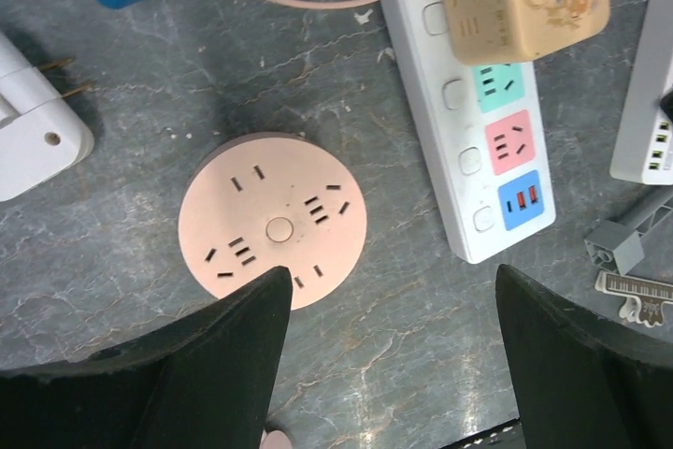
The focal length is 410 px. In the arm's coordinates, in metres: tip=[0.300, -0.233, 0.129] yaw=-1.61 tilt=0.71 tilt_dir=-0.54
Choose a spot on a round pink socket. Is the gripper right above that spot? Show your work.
Round pink socket: at (272, 220)
Going straight down, the gripper lands at: (332, 218)
Offset right in the image ≈ -0.033 m
Offset up in the image ≈ 0.003 m
Image right, in the arm's axes = (cos(yaw), sin(yaw)) = (cos(-1.61), sin(-1.61)) = (-0.039, -0.999)
Image up, in the arm's axes = (-sin(yaw), cos(yaw)) = (0.999, -0.039)
Move = offset right × image right + offset up × image up = -0.033 × (-0.039, -0.999) + 0.003 × (0.999, -0.039) = (0.004, 0.033) m
Target = tip + move = (0.300, -0.233) + (0.004, 0.033) = (0.304, -0.200) m
Length of the move = √(0.004² + 0.033²) = 0.033 m
Lined up (within 0.02 m)? 0.033 ≥ 0.02, so no
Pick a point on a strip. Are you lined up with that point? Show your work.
Strip: at (429, 123)
Going straight down, the gripper lands at: (332, 218)
Offset right in the image ≈ 0.061 m
Offset up in the image ≈ 0.052 m
Image right, in the arm's axes = (cos(yaw), sin(yaw)) = (cos(-1.61), sin(-1.61)) = (-0.039, -0.999)
Image up, in the arm's axes = (-sin(yaw), cos(yaw)) = (0.999, -0.039)
Move = offset right × image right + offset up × image up = 0.061 × (-0.039, -0.999) + 0.052 × (0.999, -0.039) = (0.050, -0.063) m
Target = tip + move = (0.300, -0.233) + (0.050, -0.063) = (0.350, -0.296) m
Length of the move = √(0.050² + (-0.063)²) = 0.080 m
Lined up (within 0.02 m)? 0.080 ≥ 0.02, so no
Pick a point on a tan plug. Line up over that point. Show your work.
Tan plug: at (522, 22)
Going straight down, the gripper lands at: (332, 218)
Offset right in the image ≈ 0.072 m
Offset up in the image ≈ 0.096 m
Image right, in the arm's axes = (cos(yaw), sin(yaw)) = (cos(-1.61), sin(-1.61)) = (-0.039, -0.999)
Image up, in the arm's axes = (-sin(yaw), cos(yaw)) = (0.999, -0.039)
Move = offset right × image right + offset up × image up = 0.072 × (-0.039, -0.999) + 0.096 × (0.999, -0.039) = (0.093, -0.076) m
Target = tip + move = (0.300, -0.233) + (0.093, -0.076) = (0.393, -0.309) m
Length of the move = √(0.093² + (-0.076)²) = 0.120 m
Lined up to begin with (within 0.02 m)? 0.120 ≥ 0.02, so no
